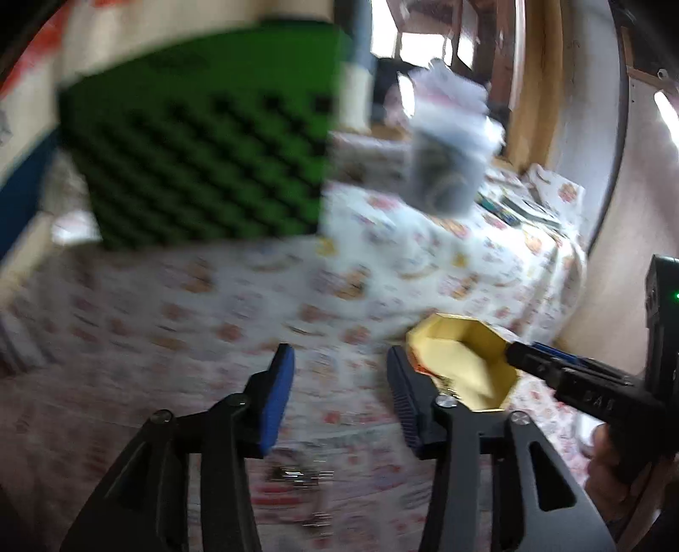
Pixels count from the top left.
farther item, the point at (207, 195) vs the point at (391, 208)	the point at (391, 208)
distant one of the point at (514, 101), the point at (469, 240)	the point at (514, 101)
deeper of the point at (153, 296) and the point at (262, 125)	the point at (153, 296)
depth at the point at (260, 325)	23.9 cm
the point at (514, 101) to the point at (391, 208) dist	39.7 cm
